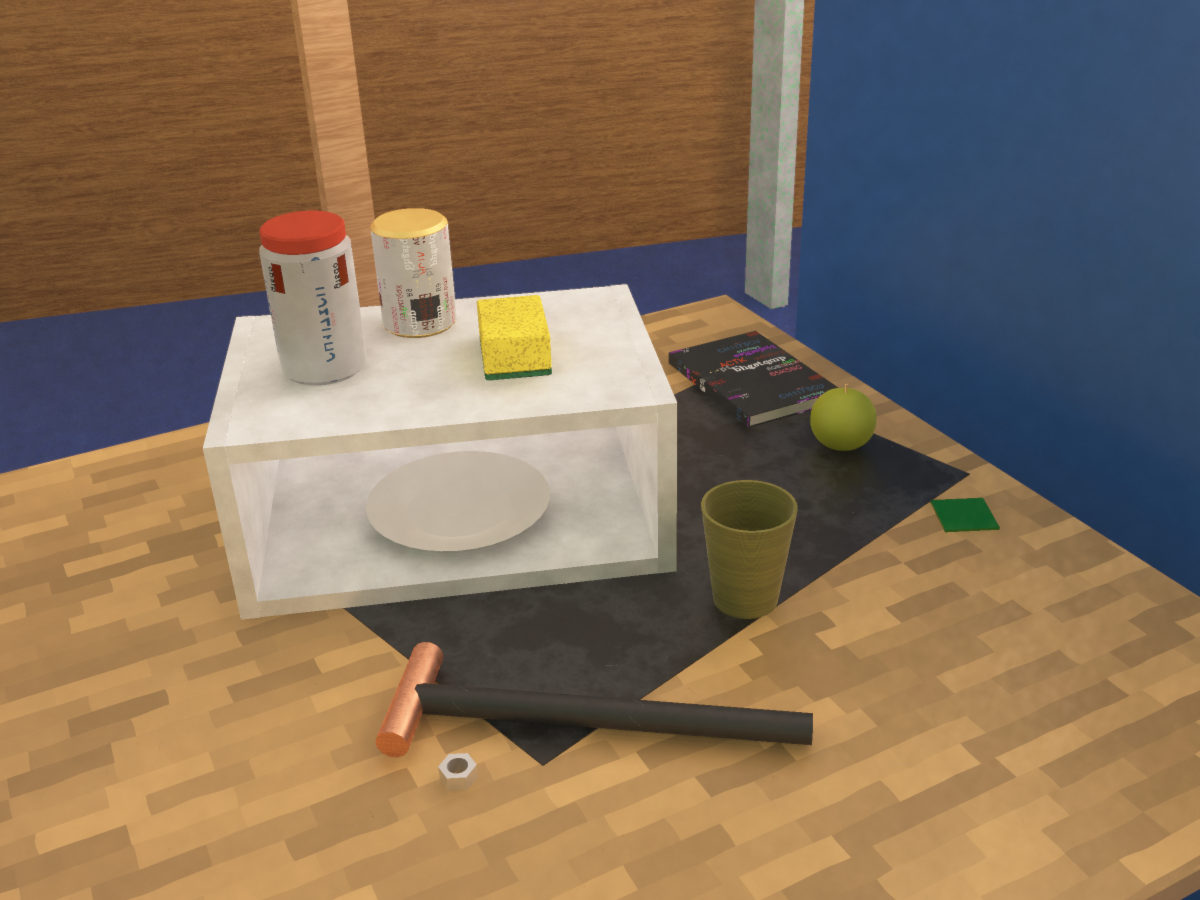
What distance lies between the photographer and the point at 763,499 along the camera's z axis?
1126 millimetres

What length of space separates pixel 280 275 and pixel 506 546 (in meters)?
0.33

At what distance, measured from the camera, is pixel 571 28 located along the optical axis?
3.98m

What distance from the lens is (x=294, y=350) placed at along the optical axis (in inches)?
43.93

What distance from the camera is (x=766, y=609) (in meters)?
1.12

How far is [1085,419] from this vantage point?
1378 mm

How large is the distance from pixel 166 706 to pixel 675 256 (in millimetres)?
3455

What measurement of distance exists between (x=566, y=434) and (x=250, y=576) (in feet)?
1.33

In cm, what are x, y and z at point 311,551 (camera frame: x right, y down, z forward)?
(-27.9, 9.8, 119.6)

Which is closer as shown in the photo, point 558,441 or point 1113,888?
point 1113,888

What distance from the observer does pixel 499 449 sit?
4.441 ft

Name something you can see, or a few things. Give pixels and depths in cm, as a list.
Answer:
- plate [458, 501]: 125.8 cm
- book [751, 377]: 148.9 cm

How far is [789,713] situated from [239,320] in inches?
27.00

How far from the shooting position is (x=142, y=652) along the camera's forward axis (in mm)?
1102

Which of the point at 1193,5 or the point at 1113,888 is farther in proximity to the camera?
the point at 1193,5

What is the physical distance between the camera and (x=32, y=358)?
12.328 ft

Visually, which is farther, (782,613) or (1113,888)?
(782,613)

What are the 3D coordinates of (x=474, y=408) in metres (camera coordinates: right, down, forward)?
(-0.111, -0.037, 1.091)
